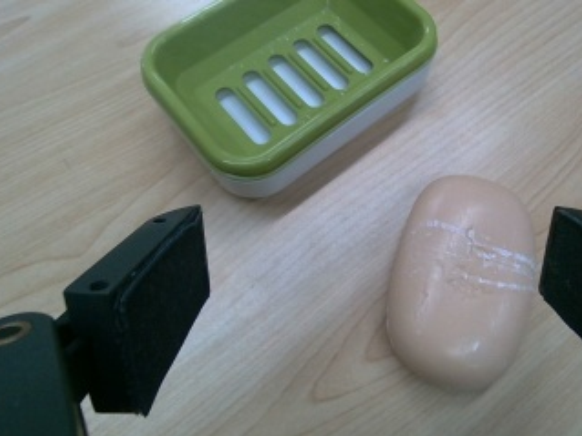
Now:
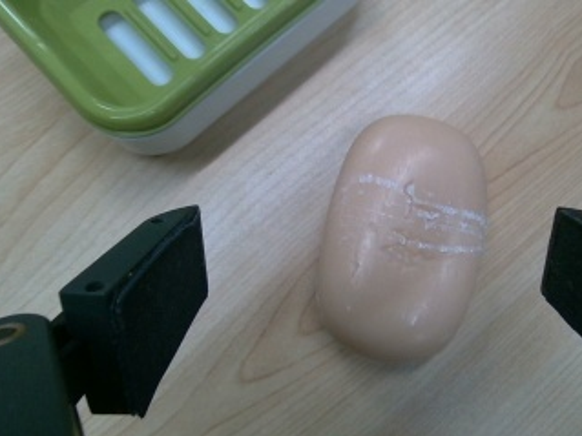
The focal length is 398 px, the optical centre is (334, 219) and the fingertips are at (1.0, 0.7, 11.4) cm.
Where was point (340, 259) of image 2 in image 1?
[411, 289]
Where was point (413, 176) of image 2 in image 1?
[473, 222]
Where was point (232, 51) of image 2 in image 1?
[328, 119]
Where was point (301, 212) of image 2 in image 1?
[371, 253]
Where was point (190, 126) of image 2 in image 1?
[285, 176]
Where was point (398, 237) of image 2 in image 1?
[461, 273]
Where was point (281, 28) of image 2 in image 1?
[364, 104]
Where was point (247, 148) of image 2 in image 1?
[326, 198]
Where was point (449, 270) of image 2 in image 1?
[506, 304]
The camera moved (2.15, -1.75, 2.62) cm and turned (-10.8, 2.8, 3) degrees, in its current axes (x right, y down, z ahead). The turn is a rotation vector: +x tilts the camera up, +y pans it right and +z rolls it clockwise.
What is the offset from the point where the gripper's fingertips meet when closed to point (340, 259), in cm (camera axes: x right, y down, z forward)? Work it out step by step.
Match in image 1: (411, 289)
Lens distortion: small
Corrected for the turn = (411, 289) rotated by (10.8, -2.8, -3) degrees = (392, 210)
Shift in x = 392 - 340 = 52 px
Pixels from centre = 392 - 334 = 58 px
Depth = (focal length * move right - pixels from centre * move ahead) / shift = (398 * 2.15 - 58 * 2.62) / 52 = (855.7 - 151.96) / 52 = 703.74 / 52 = 13.5 cm
Right of the camera = (x - centre x) * depth / focal length = (340 - 334) * 13.5 / 398 = 0.2 cm
Down from the camera = (y - centre y) * depth / focal length = (259 - 219) * 13.5 / 398 = 1.4 cm
Offset = (right, down, depth) - fingertips = (0.2, 1.4, 13.5) - (1.0, 0.7, 11.4) = (-0.8, 0.7, 2.1) cm
Would closing now pinch that exact spot? no
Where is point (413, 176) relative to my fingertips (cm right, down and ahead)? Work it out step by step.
Match in image 1: (473, 222)
Lens distortion: small
Corrected for the turn = (473, 222) rotated by (10.8, -2.8, -3) degrees = (452, 140)
Shift in x = 452 - 413 = 39 px
Pixels from centre = 452 - 334 = 118 px
Depth = (focal length * move right - pixels from centre * move ahead) / shift = (398 * 2.15 - 118 * 2.62) / 39 = (855.7 - 309.16) / 39 = 546.54 / 39 = 14.0 cm
Right of the camera = (x - centre x) * depth / focal length = (413 - 334) * 14.0 / 398 = 2.8 cm
Down from the camera = (y - centre y) * depth / focal length = (176 - 219) * 14.0 / 398 = -1.5 cm
Offset = (right, down, depth) - fingertips = (2.8, -1.5, 14.0) - (1.0, 0.7, 11.4) = (1.8, -2.2, 2.6) cm
Would closing now pinch that exact spot? no
